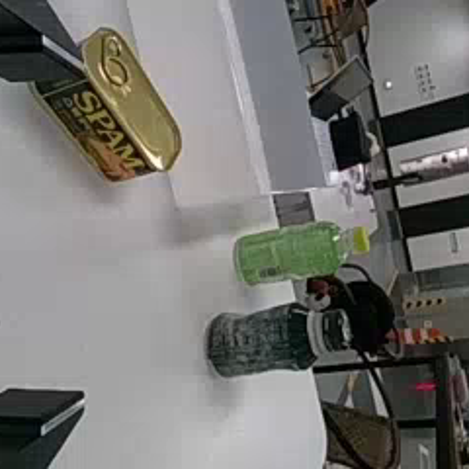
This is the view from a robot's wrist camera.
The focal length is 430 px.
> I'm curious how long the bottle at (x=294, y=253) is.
15.5 cm
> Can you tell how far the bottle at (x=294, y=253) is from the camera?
47.7 cm
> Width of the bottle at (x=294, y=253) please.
6.1 cm
